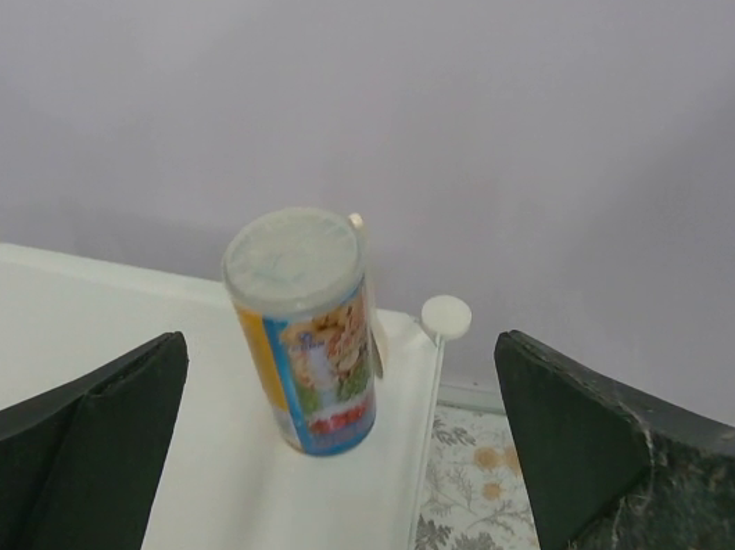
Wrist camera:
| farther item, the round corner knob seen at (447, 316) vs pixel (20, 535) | round corner knob seen at (447, 316) |
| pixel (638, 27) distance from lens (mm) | 379 |
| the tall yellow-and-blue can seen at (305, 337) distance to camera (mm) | 240 |
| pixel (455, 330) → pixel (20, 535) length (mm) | 328 |
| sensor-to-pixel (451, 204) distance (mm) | 513 |
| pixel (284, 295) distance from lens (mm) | 230 |
